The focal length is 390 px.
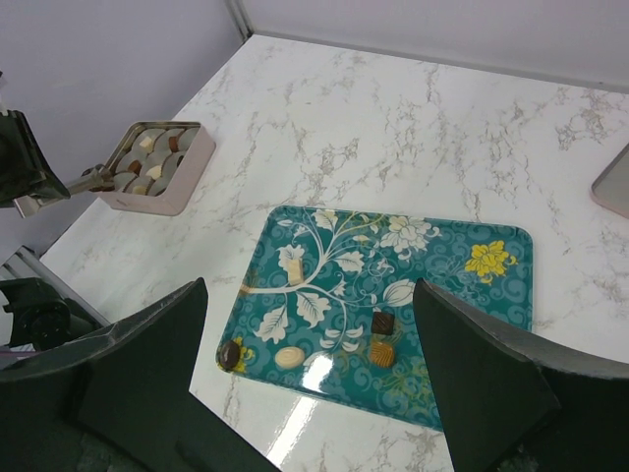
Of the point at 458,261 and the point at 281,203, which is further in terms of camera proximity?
the point at 281,203

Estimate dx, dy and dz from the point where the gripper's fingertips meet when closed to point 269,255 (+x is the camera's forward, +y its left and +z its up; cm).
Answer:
(44.1, 6.4, -0.7)

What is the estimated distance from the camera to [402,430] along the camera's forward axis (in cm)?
42.7

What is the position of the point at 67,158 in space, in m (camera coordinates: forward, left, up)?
(0.771, 0.498, 0.159)

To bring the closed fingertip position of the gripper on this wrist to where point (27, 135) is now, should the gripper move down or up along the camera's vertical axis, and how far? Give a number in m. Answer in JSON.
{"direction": "up", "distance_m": 0.143}

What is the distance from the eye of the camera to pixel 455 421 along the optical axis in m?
0.11

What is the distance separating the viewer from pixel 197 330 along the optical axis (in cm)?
13.7

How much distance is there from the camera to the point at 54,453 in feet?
0.21

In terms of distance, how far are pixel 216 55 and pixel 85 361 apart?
103.1 centimetres

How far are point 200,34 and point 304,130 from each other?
42.0 cm

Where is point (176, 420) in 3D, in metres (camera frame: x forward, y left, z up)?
(0.117, 0.042, -0.056)

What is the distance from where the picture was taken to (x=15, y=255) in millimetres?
754

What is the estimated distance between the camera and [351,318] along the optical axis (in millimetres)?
504

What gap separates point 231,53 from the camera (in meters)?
1.00

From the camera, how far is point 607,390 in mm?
51

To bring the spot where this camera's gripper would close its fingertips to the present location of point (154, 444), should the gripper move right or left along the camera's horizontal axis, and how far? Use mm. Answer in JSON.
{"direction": "left", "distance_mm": 40}

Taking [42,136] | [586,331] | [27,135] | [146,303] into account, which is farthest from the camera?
[42,136]

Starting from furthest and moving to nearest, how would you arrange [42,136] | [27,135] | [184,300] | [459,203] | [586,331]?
[42,136], [459,203], [27,135], [586,331], [184,300]

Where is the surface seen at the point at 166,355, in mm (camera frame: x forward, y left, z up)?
(109, 42, -34)

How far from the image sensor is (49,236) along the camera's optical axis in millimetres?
800

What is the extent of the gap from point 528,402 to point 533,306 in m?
0.45

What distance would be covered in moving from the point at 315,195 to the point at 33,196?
1.283 feet

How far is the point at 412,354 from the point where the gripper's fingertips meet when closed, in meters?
0.36

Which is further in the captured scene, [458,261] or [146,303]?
[146,303]

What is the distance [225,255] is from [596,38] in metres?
0.66

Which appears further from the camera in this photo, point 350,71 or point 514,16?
point 350,71

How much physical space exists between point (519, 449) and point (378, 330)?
411 mm
